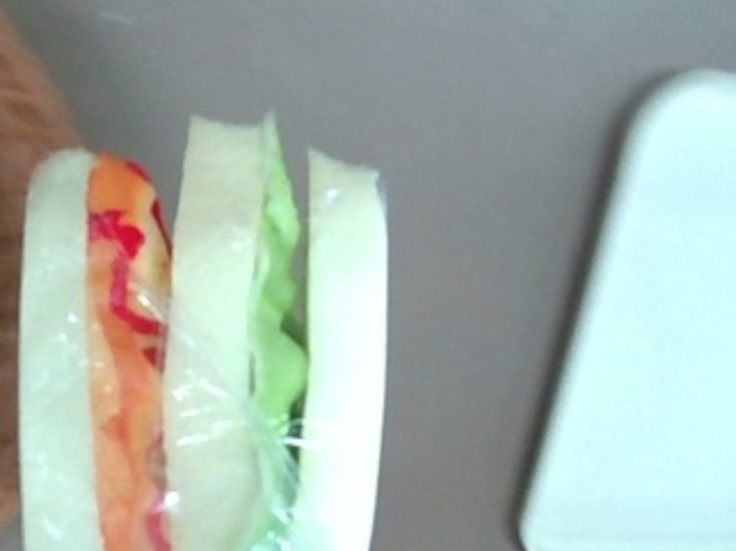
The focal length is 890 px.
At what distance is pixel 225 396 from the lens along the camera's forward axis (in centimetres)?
11.6

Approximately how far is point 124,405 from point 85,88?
0.269 m

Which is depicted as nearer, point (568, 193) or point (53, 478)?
point (53, 478)

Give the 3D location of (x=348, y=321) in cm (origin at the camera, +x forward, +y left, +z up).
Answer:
(12.7, 0.3, -0.7)

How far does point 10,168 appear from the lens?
326 millimetres

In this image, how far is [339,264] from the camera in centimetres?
13.1

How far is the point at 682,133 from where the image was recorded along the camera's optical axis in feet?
1.383

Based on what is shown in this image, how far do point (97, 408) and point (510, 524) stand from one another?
1.312 feet

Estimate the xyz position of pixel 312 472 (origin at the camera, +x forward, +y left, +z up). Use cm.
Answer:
(11.6, 0.8, -2.6)

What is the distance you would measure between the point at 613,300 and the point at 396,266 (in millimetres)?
110

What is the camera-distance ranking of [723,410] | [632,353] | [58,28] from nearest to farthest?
[58,28] → [632,353] → [723,410]

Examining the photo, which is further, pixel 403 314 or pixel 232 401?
pixel 403 314

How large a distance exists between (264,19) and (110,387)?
27.5 centimetres

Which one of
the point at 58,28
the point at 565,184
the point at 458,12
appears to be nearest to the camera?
the point at 58,28

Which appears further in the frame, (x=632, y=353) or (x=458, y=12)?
(x=632, y=353)

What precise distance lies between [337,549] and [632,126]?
13.34 inches

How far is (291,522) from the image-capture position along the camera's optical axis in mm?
113

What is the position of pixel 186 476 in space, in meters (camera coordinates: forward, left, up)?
(0.111, 0.023, -0.026)

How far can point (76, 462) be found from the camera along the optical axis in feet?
0.362

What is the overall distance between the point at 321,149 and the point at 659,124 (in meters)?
0.153

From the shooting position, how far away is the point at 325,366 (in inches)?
4.84

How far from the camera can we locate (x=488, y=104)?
15.67 inches

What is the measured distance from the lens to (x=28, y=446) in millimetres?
111
